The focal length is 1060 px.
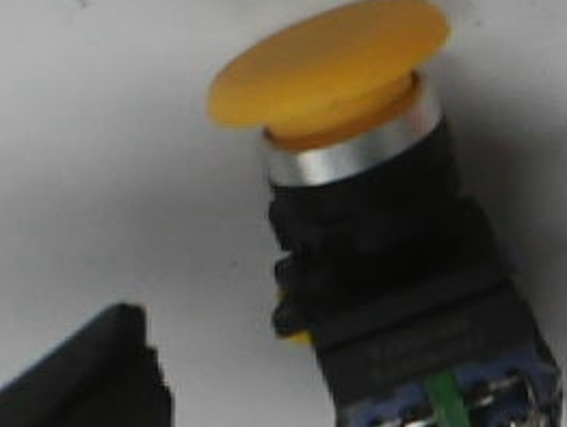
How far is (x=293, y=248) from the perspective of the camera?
164mm

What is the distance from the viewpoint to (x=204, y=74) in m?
0.176

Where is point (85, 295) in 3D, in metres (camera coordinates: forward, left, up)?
(0.188, 0.033, -0.014)

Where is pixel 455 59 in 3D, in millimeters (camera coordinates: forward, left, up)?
(174, -28, 26)

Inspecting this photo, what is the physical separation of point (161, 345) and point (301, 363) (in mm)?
24

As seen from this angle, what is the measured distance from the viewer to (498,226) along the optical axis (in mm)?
183

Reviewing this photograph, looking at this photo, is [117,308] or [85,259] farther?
[85,259]

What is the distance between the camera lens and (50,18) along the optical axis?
0.174 metres

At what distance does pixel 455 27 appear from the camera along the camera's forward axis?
17.2 centimetres

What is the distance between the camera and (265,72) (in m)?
0.150

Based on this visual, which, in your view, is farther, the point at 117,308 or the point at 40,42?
the point at 40,42

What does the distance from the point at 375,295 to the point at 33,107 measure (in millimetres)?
65

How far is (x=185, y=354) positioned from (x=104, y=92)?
1.87 inches

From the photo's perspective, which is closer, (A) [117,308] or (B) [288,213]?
(A) [117,308]

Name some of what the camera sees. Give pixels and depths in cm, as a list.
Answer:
- button (384,265): 15.7 cm

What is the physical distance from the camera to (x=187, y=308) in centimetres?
18.8

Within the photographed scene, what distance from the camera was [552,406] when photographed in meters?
0.163

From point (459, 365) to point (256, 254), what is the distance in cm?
4.4
